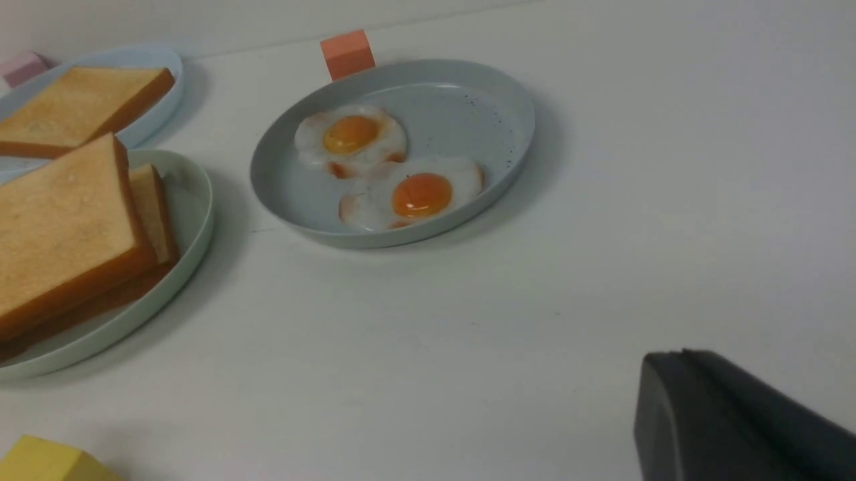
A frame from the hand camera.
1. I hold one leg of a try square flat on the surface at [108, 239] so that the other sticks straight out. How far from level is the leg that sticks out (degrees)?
82 degrees
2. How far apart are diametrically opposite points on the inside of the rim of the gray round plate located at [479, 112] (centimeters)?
18.0 cm
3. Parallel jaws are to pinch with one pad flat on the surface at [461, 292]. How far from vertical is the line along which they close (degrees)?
0 degrees
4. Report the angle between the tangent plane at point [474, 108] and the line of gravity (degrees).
88 degrees
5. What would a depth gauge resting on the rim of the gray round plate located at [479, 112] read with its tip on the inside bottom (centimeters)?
1.6 cm
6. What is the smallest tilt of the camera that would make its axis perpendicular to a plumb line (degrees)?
43 degrees
